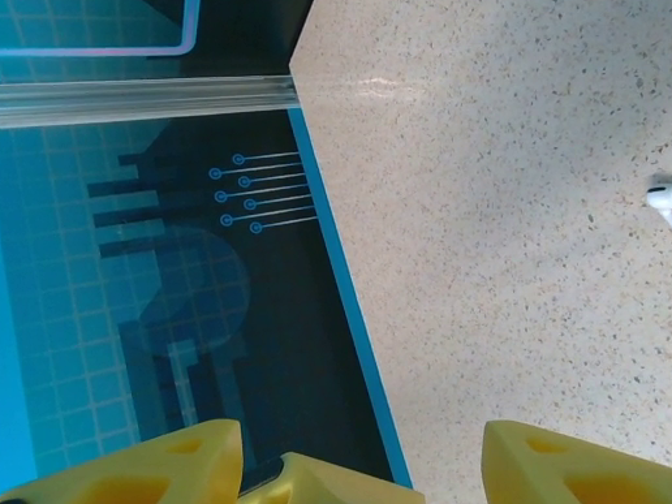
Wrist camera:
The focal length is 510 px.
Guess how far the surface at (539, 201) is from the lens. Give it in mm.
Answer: 360 mm
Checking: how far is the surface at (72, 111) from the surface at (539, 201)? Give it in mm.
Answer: 626 mm
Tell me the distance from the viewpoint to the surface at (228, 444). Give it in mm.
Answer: 82 mm
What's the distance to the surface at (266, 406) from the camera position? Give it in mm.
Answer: 681 mm
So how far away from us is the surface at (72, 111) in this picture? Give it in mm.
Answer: 700 mm
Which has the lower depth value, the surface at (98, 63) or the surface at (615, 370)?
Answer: the surface at (615, 370)
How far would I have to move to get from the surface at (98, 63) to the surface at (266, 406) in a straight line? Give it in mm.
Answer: 501 mm
